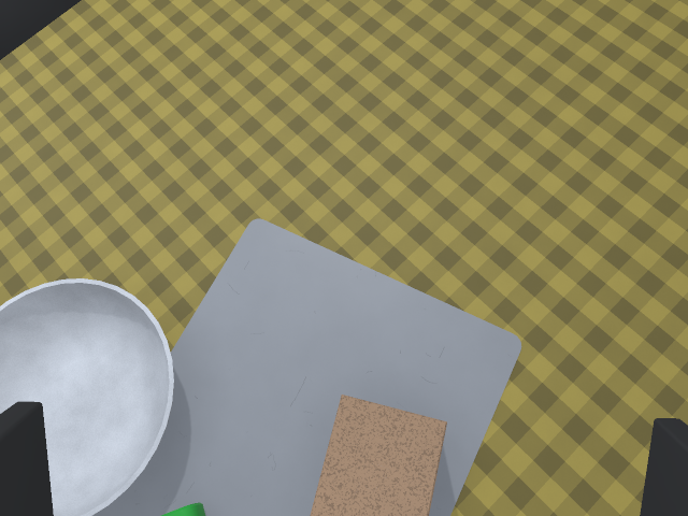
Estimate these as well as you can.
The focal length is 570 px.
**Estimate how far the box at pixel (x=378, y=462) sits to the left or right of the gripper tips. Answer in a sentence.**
The left/right gap between the gripper fingers and the box measures 1.5 centimeters right.

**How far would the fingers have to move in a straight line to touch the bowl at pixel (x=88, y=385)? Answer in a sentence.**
The distance from the fingertips to the bowl is 34.5 centimeters.

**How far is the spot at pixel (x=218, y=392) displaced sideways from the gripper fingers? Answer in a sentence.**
Relative to the jaws, the side-to-side position of the spot at pixel (x=218, y=392) is 8.9 centimeters left.

